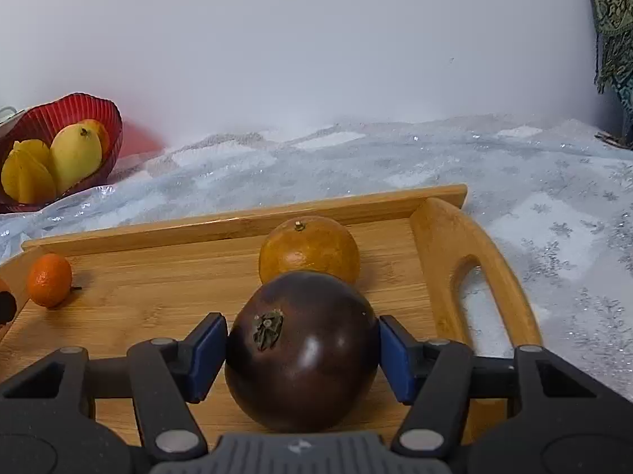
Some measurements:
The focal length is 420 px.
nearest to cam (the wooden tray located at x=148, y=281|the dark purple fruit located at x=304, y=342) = dark purple fruit
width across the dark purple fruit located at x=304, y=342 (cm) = 4.7
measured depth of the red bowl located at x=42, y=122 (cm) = 56.3
